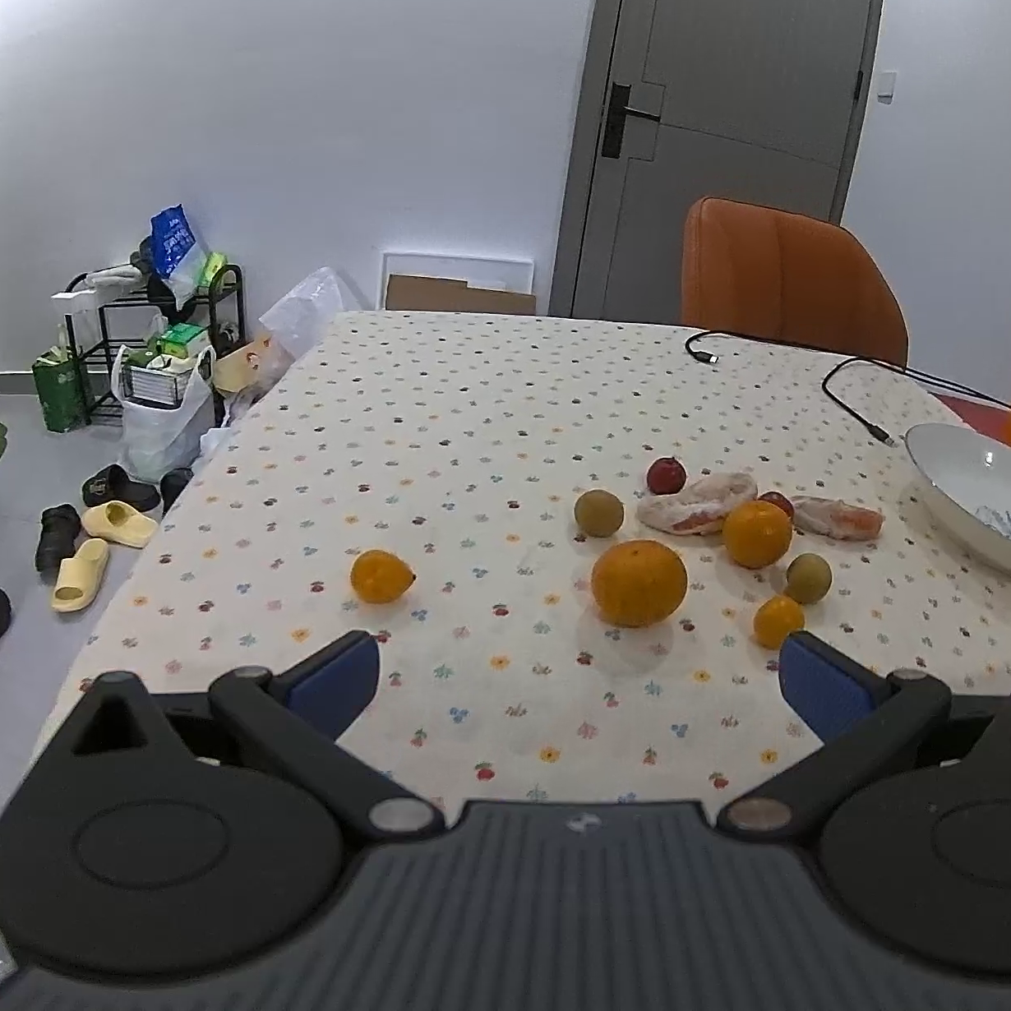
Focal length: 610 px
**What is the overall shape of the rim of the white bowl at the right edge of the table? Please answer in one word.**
Round

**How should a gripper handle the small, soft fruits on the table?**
Grip gently, without squeezing.

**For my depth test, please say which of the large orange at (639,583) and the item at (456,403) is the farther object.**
item at (456,403)

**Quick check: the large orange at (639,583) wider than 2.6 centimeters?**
Yes.

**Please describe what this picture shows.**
The picture shows a gripper in front of a table with a patterned cloth, on which lie several round fruits, two pale pinkish pieces of food, black cables and a white bowl, with a chair and a grey door behind.

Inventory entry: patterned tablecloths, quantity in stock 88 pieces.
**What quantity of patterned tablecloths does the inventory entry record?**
The inventory entry records 88 pieces.

